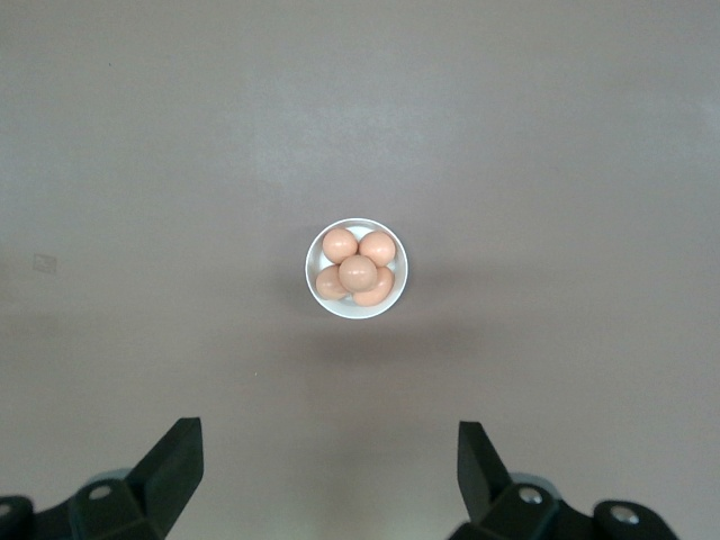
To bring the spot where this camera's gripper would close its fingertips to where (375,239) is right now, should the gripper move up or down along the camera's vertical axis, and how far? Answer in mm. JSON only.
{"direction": "up", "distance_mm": 97}

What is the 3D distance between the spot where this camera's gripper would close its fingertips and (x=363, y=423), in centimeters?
45.2

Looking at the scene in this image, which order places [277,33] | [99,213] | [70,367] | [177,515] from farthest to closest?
[70,367] > [99,213] > [277,33] > [177,515]

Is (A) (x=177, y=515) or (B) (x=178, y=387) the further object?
(B) (x=178, y=387)

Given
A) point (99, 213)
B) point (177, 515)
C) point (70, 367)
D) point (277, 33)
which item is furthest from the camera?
point (70, 367)

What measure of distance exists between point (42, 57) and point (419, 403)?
24.77 inches

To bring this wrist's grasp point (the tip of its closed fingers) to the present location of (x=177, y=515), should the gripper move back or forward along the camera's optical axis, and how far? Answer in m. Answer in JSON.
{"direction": "back", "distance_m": 0.035}

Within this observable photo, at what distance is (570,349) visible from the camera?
22.47 inches

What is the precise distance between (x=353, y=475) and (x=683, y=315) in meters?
0.49

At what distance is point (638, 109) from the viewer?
0.52 metres

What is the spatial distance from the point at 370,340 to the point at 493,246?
197 millimetres

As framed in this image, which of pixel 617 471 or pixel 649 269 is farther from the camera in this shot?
pixel 617 471

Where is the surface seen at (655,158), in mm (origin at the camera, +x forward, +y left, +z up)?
(529, -359, 140)

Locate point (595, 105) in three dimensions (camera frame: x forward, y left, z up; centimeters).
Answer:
(51.8, -27.9, 20.0)

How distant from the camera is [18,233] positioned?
0.55m

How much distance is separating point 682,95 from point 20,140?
80.0cm

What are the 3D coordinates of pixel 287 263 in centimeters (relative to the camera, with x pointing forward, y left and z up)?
(55.1, 9.5, 1.0)

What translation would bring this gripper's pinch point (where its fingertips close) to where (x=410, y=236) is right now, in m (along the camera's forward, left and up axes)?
(0.382, -0.070, 0.103)

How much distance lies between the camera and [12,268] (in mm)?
552

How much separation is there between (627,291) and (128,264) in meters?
0.64

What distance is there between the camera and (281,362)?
0.57 meters

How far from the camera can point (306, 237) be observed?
1.791 ft

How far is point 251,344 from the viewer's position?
570mm

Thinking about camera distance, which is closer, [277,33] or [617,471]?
[277,33]

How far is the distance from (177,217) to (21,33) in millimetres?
270

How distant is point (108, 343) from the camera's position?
57.0cm

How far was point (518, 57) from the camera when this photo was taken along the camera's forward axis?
0.51 meters
